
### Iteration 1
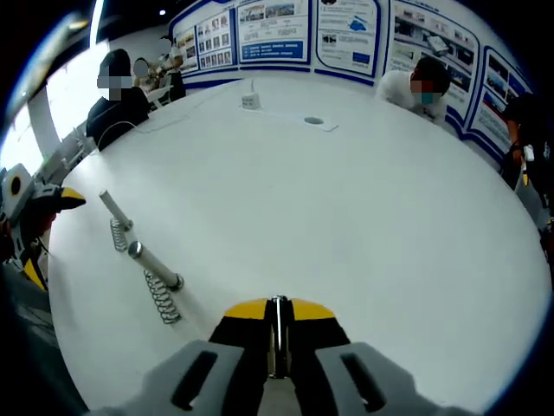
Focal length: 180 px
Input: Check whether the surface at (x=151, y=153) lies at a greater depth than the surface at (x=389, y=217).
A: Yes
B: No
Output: A
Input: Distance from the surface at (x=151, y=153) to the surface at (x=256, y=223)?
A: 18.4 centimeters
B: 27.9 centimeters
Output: B
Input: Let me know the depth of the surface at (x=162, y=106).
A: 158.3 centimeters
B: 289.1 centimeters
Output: A
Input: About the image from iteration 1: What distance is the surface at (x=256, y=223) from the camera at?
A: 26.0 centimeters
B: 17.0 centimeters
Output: B
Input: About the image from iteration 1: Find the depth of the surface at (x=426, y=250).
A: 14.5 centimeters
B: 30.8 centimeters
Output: A

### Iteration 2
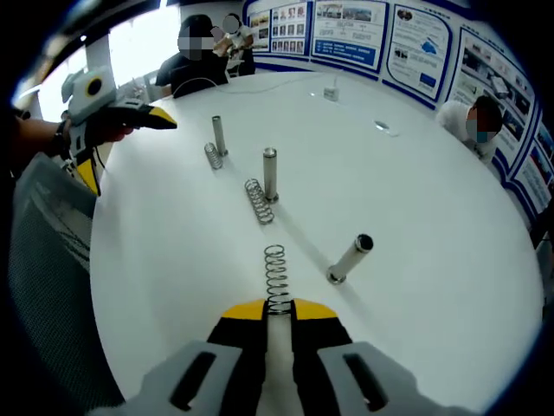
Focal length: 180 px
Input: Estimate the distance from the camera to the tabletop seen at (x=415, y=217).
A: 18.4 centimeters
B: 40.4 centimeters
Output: A
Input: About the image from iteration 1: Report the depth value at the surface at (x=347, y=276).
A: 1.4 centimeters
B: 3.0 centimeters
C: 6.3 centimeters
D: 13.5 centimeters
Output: D

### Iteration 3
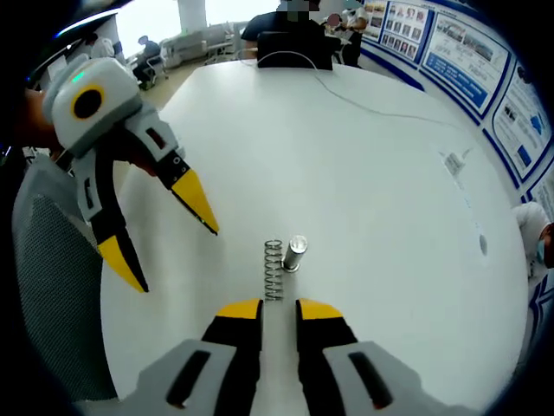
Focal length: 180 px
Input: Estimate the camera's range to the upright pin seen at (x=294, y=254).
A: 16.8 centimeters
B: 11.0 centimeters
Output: B
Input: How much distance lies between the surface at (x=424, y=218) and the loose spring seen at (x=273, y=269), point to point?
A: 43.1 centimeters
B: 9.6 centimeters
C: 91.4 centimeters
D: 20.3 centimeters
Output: D
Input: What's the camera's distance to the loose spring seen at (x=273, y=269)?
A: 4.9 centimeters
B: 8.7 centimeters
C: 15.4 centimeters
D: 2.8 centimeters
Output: C
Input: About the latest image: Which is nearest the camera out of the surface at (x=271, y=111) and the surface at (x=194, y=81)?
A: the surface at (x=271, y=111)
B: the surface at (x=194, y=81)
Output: A
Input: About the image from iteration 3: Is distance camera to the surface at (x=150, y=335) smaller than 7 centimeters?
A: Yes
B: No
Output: B
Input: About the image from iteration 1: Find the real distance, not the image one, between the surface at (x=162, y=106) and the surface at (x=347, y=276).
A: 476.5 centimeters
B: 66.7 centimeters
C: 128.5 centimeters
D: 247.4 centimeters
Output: D
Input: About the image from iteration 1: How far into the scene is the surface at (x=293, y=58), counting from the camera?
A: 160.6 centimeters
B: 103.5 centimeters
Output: A
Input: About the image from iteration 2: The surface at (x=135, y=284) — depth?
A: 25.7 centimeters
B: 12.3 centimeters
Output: B
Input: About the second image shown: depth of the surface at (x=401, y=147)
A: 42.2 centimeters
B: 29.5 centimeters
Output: B
